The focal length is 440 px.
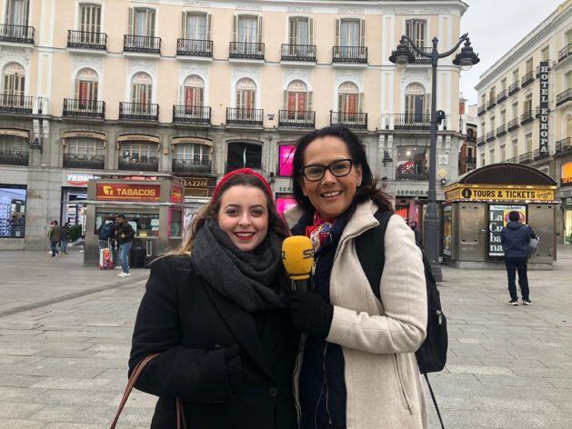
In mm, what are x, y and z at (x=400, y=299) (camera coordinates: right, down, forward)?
(395, 293, 1500)

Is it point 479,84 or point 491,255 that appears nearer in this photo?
point 491,255

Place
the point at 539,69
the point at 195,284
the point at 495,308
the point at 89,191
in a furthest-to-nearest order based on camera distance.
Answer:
1. the point at 539,69
2. the point at 89,191
3. the point at 495,308
4. the point at 195,284

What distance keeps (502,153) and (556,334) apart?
41747 millimetres

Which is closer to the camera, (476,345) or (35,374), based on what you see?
(35,374)

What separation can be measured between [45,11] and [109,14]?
3.37 meters

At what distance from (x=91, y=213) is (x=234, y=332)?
14696 millimetres

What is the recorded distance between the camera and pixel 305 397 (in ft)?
5.47

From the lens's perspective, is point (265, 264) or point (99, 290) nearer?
point (265, 264)

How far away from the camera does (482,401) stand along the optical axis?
3.71 metres

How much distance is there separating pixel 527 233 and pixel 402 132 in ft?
56.4

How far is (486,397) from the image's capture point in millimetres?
3787

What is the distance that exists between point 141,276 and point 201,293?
11451 millimetres

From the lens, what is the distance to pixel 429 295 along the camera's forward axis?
5.44 ft

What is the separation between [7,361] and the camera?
4.58 meters

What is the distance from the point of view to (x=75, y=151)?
24497 mm

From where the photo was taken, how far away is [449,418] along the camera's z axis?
11.1 feet

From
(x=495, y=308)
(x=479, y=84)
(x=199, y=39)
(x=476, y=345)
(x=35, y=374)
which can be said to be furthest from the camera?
(x=479, y=84)

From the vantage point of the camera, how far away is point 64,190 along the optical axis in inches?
948

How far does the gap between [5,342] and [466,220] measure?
1400 cm

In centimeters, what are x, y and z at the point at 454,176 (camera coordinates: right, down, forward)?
(963, -216, 2488)

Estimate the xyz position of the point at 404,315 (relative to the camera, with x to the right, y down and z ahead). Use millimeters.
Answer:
(406, 348, 1495)

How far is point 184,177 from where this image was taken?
82.5 feet
